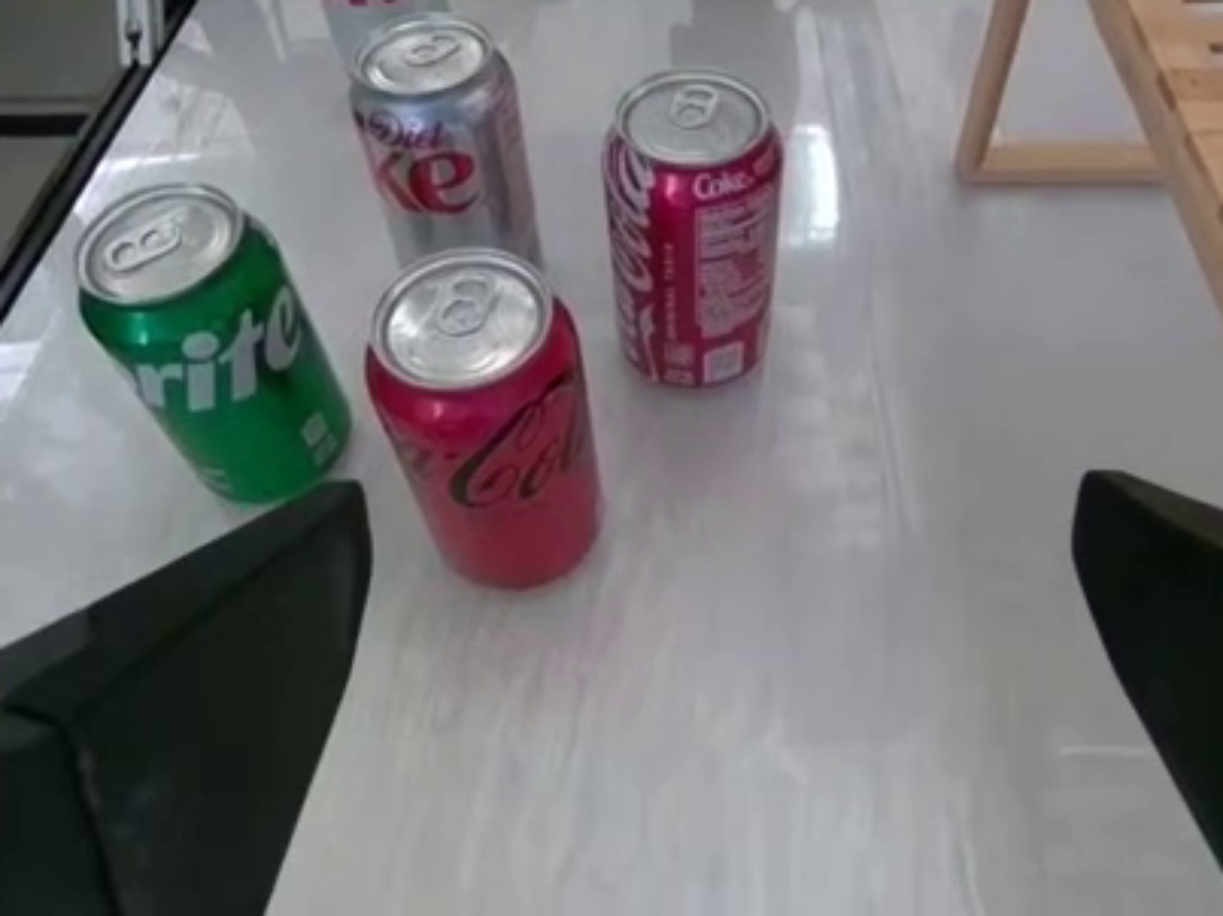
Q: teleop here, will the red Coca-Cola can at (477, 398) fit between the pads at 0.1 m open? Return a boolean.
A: True
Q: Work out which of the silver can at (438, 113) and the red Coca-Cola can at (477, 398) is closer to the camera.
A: The red Coca-Cola can
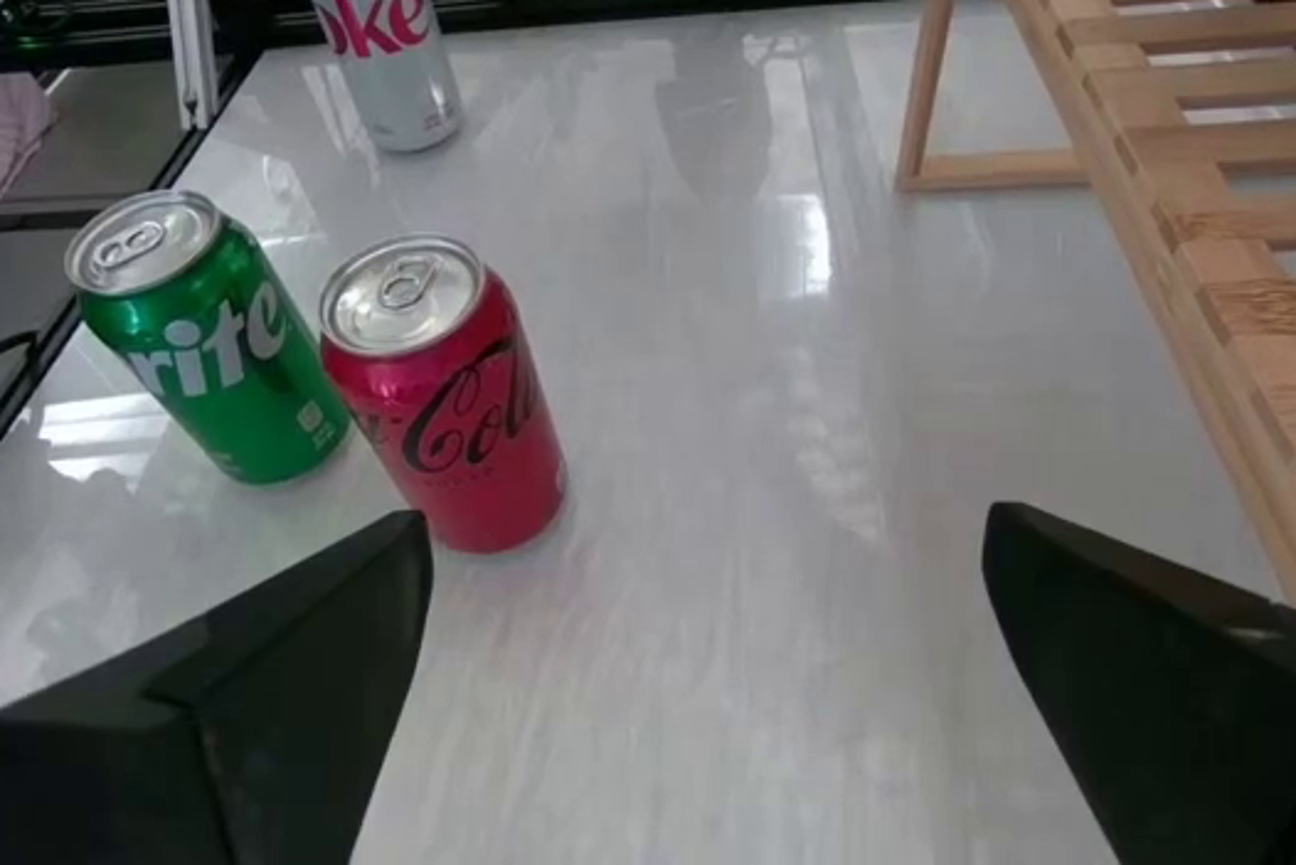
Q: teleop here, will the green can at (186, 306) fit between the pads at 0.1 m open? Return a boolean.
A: True
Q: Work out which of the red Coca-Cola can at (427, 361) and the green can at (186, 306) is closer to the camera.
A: The red Coca-Cola can
